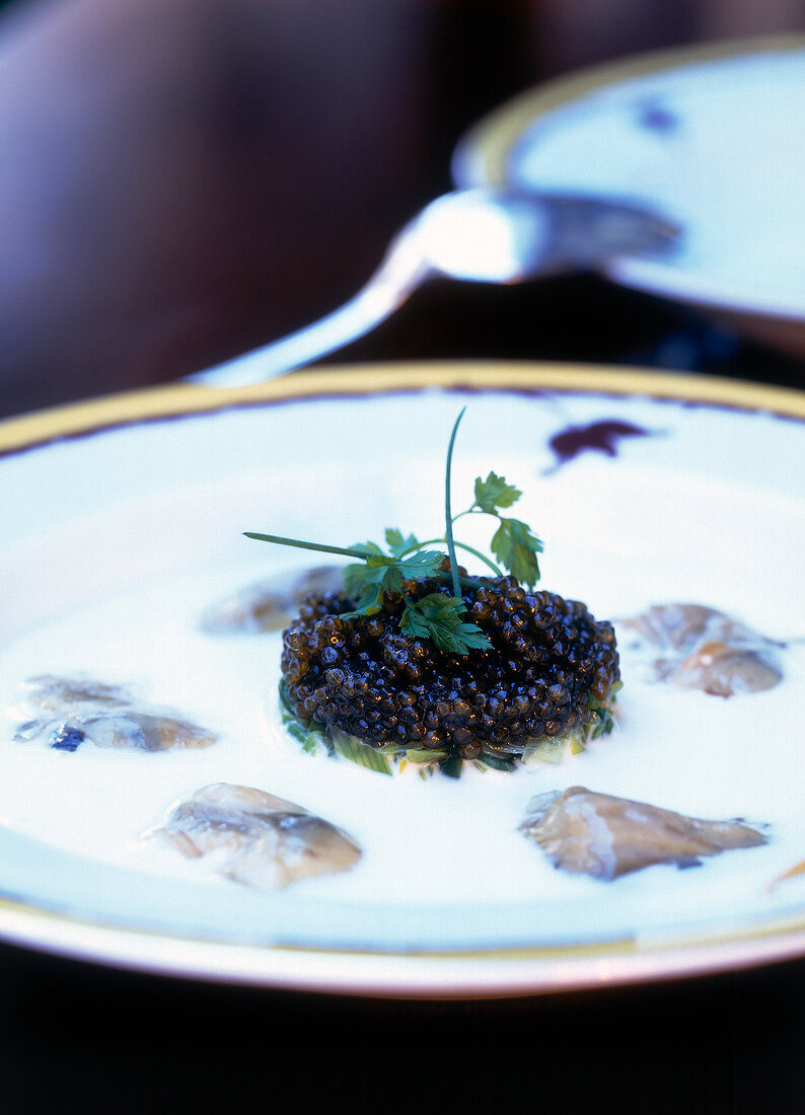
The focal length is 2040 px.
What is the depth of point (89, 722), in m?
0.412
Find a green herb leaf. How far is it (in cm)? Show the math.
Position in the image: (384, 577)
Opposite edges: (346, 592), (442, 553)
Size in pixels = √((442 − 346)² + (592 − 553)²) = 104 px
Real size ≈ 2.0 cm
Distance from the camera = focal length × real size / size in pixels = 2040 × 2.0 / 104 = 39.2 cm
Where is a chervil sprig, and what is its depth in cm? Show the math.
Position in the image: (435, 565)
Opposite edges: (346, 591), (535, 535)
Size in pixels = √((535 − 346)² + (591 − 535)²) = 197 px
Real size ≈ 3.9 cm
Distance from the camera = focal length × real size / size in pixels = 2040 × 3.9 / 197 = 40.4 cm
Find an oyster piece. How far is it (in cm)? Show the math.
Position in the image: (625, 833)
Opposite edges: (520, 826), (764, 842)
Size in pixels = √((764 − 520)² + (842 − 826)²) = 245 px
Real size ≈ 4.4 cm
Distance from the camera = focal length × real size / size in pixels = 2040 × 4.4 / 245 = 36.6 cm
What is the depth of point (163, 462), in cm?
51.7
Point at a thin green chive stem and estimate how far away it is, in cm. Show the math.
Position in the image: (447, 508)
Opposite edges: (454, 594), (460, 410)
Size in pixels = √((460 − 454)² + (594 − 410)²) = 184 px
Real size ≈ 3.7 cm
Distance from the camera = focal length × real size / size in pixels = 2040 × 3.7 / 184 = 41.0 cm
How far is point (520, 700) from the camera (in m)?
0.387
